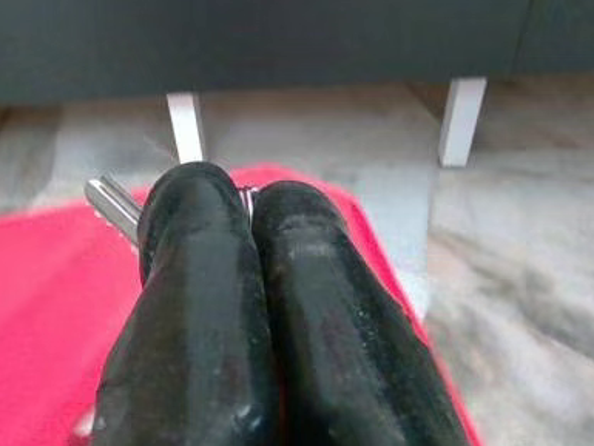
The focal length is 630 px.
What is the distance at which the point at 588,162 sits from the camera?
97.0 cm

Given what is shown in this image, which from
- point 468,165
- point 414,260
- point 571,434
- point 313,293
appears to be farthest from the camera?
point 468,165

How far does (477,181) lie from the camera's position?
3.100 ft

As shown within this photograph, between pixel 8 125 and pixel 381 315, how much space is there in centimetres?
115.4

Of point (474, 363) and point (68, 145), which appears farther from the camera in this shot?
point (68, 145)

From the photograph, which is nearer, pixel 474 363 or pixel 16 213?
pixel 474 363

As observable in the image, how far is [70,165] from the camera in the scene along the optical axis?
3.281 ft

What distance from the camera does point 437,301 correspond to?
31.64 inches

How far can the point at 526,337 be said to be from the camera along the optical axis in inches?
30.32

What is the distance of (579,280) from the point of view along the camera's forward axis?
82.4 cm

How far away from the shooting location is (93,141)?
1046 mm

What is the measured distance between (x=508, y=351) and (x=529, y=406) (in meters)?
0.069

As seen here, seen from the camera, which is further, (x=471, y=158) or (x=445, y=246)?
(x=471, y=158)

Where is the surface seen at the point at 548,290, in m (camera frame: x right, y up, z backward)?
(0.310, -0.084, -0.814)

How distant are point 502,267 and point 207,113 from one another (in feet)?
1.772

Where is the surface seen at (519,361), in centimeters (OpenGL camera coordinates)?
(25.1, -15.8, -74.8)

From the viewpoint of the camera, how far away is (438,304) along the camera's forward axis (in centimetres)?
80.2

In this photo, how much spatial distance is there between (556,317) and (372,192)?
0.967ft

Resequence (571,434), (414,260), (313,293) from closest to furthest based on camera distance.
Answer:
(313,293) → (571,434) → (414,260)

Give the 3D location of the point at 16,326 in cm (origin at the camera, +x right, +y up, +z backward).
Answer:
(-13.8, -5.1, -29.2)

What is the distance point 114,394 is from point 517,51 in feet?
2.484

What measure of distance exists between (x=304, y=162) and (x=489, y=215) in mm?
282

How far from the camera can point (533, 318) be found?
0.786 m
